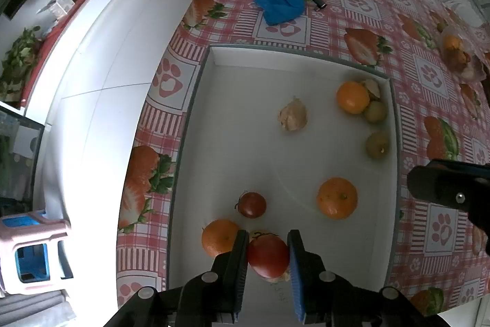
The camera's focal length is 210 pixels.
The breadth of the dark red fruit located at [252, 204] is about 2.6 cm.
The camera depth at the white tray located at [200, 114] is 19.8 cm.
Looking at the red tomato located at [268, 256] and the strawberry-print tablecloth located at [441, 228], what sits nearer the lens is the red tomato.
